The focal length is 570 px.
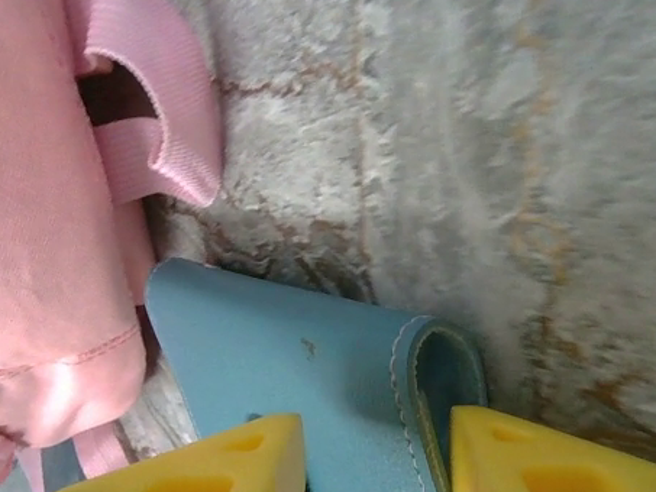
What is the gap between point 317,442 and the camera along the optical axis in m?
0.118

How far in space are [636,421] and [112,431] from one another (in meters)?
0.287

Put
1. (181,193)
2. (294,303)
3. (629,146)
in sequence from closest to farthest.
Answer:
(629,146)
(294,303)
(181,193)

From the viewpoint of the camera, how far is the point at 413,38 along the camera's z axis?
0.301ft

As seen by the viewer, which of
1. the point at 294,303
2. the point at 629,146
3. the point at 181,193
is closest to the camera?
the point at 629,146

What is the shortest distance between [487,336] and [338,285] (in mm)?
40

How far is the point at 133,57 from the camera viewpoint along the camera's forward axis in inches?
5.41

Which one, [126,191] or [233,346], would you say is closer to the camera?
[233,346]

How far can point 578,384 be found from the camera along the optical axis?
85 millimetres

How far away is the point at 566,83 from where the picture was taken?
0.073 m

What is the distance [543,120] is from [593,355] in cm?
3.5

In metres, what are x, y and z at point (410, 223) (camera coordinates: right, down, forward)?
(0.015, -0.004, 0.104)

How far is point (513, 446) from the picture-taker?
7.5 cm

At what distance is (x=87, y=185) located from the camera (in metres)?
0.164

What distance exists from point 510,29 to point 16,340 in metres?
0.158

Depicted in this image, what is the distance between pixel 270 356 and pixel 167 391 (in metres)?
0.135

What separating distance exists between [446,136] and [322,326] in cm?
4.1

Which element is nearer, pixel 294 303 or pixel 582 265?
pixel 582 265

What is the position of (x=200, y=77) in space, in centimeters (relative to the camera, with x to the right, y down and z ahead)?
(-3.2, -4.3, 14.4)

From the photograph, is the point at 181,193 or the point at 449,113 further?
the point at 181,193

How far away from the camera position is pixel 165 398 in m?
0.243

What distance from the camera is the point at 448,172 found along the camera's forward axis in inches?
3.69

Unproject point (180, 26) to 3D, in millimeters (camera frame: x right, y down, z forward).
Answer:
(-38, -57, 146)
